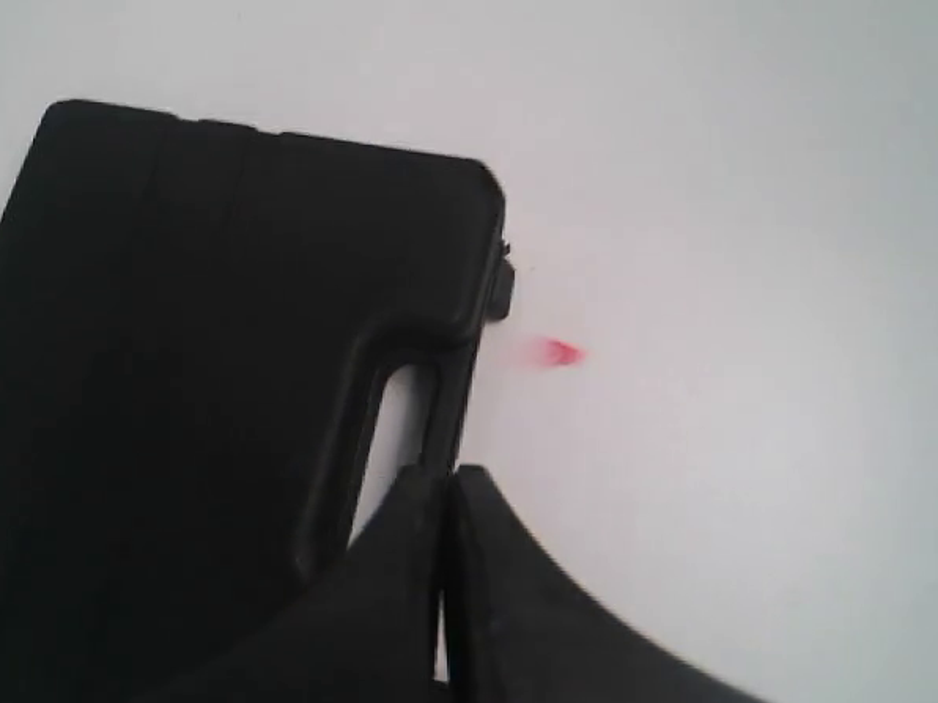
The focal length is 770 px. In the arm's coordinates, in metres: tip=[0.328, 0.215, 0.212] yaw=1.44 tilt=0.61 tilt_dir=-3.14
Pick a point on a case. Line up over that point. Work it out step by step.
Case: pixel (200, 379)
Spot straight below the gripper: (469, 550)
Gap right in the image ≈ -0.106 m
Gap up in the image ≈ 0.064 m
Image right, in the arm's axes = (cos(yaw), sin(yaw)) = (cos(1.44), sin(1.44)) = (0.130, 0.991)
Image up, in the arm's axes = (-sin(yaw), cos(yaw)) = (-0.991, 0.130)
Move = gap right × image right + gap up × image up = -0.106 × (0.130, 0.991) + 0.064 × (-0.991, 0.130) = (-0.077, -0.097) m
Target = tip + move = (0.328, 0.215) + (-0.077, -0.097) = (0.251, 0.118) m
Distance to move = √((-0.077)² + (-0.097)²) = 0.124 m
Lined up before moving (within 0.02 m)? 0.124 ≥ 0.02, so no
